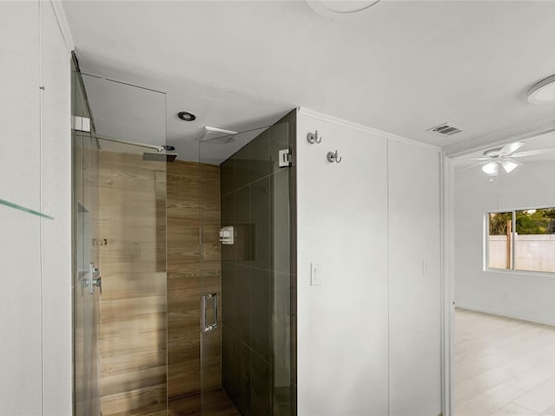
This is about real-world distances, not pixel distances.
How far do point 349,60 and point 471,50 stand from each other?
1.69 feet

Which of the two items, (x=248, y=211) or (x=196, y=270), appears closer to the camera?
(x=248, y=211)

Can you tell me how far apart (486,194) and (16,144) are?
7161mm

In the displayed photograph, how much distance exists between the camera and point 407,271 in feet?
8.55

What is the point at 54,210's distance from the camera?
945mm

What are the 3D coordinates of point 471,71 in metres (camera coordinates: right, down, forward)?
(0.96, -0.68, 1.51)

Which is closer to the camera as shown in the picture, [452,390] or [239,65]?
[239,65]

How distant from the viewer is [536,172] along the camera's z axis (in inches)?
195

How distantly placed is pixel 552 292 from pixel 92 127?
6528 millimetres

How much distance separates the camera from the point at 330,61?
4.66ft

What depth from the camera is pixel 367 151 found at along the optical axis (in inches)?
94.1

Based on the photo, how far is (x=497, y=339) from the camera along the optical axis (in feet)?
14.8

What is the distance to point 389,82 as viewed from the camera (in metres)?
1.63

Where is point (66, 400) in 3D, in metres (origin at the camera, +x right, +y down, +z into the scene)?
(-0.79, 0.72, 1.10)

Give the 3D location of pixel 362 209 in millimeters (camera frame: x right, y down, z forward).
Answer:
(648, 12, 2329)

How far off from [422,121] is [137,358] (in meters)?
2.44

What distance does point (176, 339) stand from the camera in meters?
3.05

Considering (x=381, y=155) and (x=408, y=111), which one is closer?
(x=408, y=111)

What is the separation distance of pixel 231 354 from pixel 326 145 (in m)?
1.60

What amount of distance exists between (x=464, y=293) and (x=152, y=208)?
22.4ft

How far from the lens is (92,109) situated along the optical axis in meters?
1.46

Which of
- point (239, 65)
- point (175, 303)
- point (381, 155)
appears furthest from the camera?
point (175, 303)

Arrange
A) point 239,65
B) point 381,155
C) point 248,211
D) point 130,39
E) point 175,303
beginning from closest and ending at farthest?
point 130,39 < point 239,65 < point 248,211 < point 381,155 < point 175,303
